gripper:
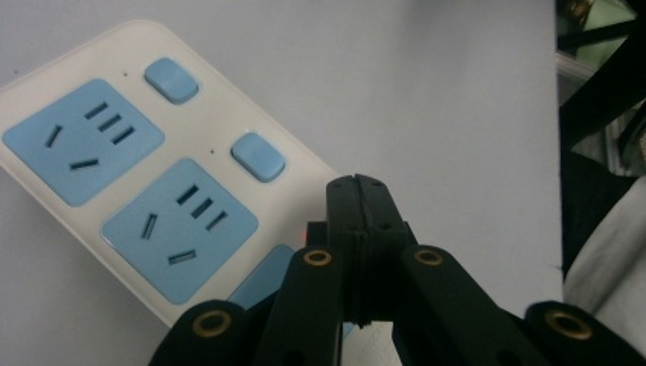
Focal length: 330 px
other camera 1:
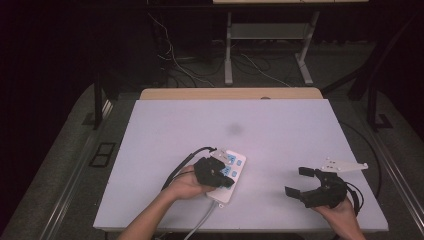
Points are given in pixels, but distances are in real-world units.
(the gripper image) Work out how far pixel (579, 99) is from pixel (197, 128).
about 47.0 centimetres
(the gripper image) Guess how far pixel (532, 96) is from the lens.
about 19.4 centimetres
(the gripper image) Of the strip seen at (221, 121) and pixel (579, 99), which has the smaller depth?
the strip seen at (221, 121)
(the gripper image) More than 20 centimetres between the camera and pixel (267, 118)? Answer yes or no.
no
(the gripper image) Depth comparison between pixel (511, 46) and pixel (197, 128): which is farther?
pixel (511, 46)
